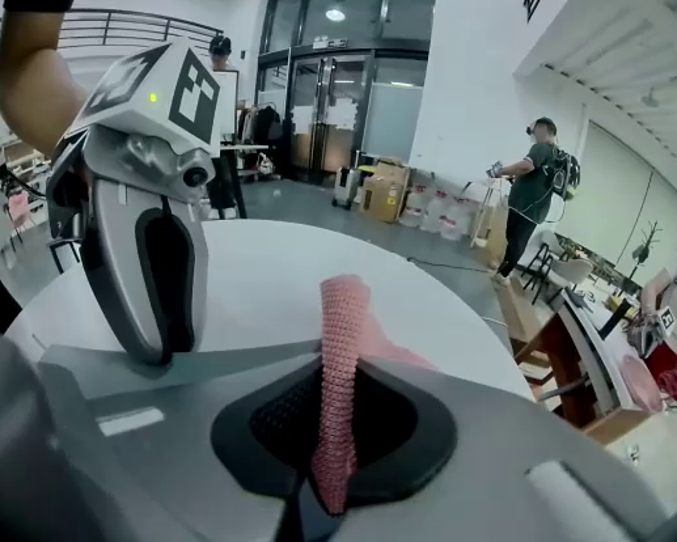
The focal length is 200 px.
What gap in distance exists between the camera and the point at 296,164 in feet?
12.467

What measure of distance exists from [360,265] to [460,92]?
3.343 m

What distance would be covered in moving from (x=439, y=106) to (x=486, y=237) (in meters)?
2.064

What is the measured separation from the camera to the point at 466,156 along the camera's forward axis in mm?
2238

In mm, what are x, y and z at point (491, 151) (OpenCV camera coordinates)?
(2141, -1624, 2046)

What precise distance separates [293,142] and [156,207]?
4.455 meters

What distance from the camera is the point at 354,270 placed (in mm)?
234

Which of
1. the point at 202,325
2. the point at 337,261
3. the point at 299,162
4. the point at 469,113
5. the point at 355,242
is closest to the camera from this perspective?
the point at 202,325

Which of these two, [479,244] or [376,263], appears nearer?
[376,263]

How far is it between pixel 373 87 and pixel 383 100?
30.2 centimetres

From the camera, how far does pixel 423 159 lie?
2527 millimetres

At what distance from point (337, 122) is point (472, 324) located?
4008mm

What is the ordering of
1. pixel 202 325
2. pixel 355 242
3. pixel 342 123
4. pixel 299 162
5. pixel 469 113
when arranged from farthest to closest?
1. pixel 299 162
2. pixel 342 123
3. pixel 469 113
4. pixel 355 242
5. pixel 202 325

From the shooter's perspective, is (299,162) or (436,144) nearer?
(436,144)

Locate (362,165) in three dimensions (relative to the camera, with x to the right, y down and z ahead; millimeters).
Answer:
(430, -1902, 3268)

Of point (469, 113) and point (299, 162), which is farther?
point (299, 162)

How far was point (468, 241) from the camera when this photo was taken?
7.972ft

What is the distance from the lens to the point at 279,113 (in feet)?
10.862

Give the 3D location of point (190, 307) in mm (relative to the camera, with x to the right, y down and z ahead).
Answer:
(-106, 27, 123)

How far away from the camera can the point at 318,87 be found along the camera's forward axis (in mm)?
2817

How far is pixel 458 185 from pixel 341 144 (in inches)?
87.77

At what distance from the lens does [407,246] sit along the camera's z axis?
202.0cm

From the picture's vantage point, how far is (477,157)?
217.9 cm
